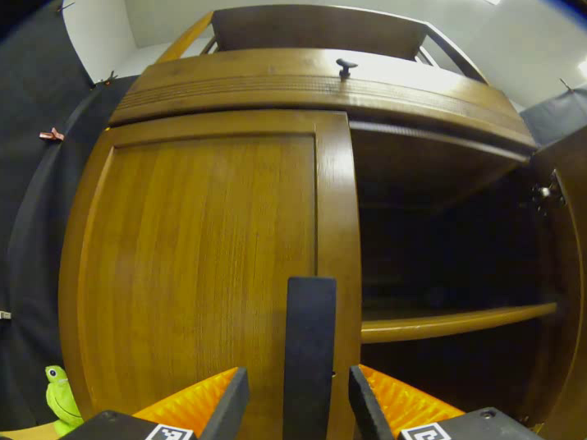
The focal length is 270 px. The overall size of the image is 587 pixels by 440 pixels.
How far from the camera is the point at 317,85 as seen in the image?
0.868 feet

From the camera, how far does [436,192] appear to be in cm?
44.3

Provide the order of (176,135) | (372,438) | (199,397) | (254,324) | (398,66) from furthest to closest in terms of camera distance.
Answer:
(398,66) → (176,135) → (254,324) → (199,397) → (372,438)

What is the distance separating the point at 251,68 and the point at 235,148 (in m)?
0.153

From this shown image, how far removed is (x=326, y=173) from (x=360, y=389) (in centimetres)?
18.4

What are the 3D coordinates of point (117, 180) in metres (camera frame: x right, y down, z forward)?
(-0.171, -0.049, 0.214)

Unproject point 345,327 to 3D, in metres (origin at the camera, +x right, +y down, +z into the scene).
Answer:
(0.038, 0.089, 0.175)

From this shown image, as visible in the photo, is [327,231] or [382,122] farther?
[382,122]

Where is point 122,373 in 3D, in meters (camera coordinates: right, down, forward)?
(-0.148, 0.143, 0.151)

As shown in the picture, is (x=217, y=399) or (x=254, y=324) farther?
(x=254, y=324)

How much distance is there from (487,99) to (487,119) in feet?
0.219

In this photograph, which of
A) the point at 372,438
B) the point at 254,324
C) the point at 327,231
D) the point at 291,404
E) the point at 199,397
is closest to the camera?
the point at 372,438

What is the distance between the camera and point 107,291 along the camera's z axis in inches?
6.93

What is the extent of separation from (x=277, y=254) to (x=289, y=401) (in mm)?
119

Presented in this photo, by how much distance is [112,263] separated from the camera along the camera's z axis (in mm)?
185

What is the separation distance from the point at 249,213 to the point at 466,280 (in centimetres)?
44.9

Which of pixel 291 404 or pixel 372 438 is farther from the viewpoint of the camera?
pixel 291 404

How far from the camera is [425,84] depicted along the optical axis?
0.904 feet

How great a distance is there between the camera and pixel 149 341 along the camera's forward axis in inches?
6.51

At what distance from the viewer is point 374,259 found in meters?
0.550

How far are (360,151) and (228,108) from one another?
0.554 feet

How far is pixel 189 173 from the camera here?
219mm

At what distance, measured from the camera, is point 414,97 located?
262mm
